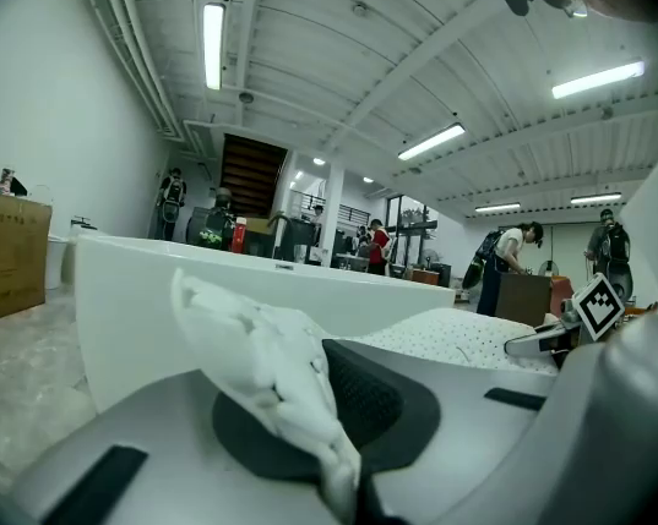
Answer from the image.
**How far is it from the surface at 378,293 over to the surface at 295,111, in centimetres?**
~312.6 centimetres

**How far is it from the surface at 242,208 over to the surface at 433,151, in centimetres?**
~432.7 centimetres

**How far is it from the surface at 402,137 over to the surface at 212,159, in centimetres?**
~404.0 centimetres

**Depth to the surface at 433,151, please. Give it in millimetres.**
~2801 millimetres

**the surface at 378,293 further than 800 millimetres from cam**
No

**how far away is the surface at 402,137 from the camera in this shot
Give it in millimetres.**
~2654 millimetres

